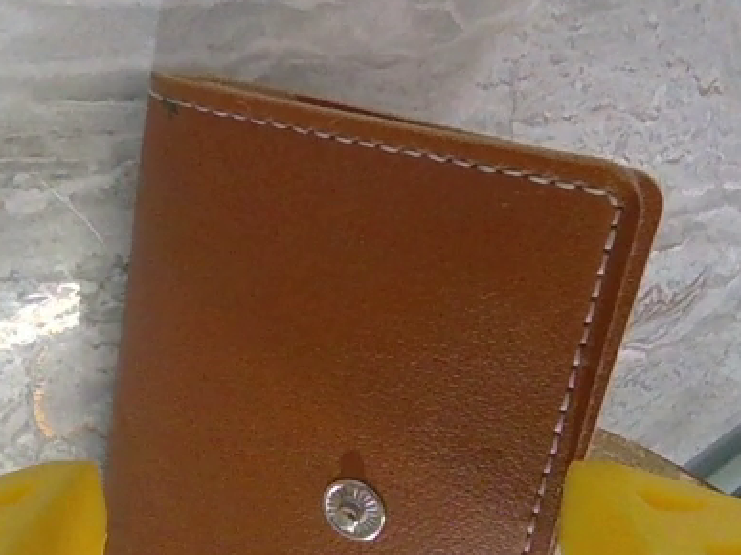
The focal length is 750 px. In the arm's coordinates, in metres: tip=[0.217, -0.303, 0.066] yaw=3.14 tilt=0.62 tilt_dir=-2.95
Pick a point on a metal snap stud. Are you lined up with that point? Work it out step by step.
Metal snap stud: at (355, 510)
Spot straight below the gripper: (244, 419)
Error right in the image ≈ 0.009 m
Error up in the image ≈ -0.011 m
Image right, in the arm's axes = (cos(yaw), sin(yaw)) = (cos(3.14), sin(3.14)) = (-1.000, 0.002)
Image up, in the arm's axes = (-sin(yaw), cos(yaw)) = (-0.002, -1.000)
Move = error right * image right + error up * image up = 0.009 * (-1.000, 0.002) + (-0.011) * (-0.002, -1.000) = (-0.009, 0.011) m
New position = tip + move = (0.217, -0.303) + (-0.009, 0.011) = (0.208, -0.292) m
Length of the move = sqrt((-0.009)^2 + 0.011^2) = 0.014 m
Lined up (within 0.02 m)? 0.014 < 0.02, so yes
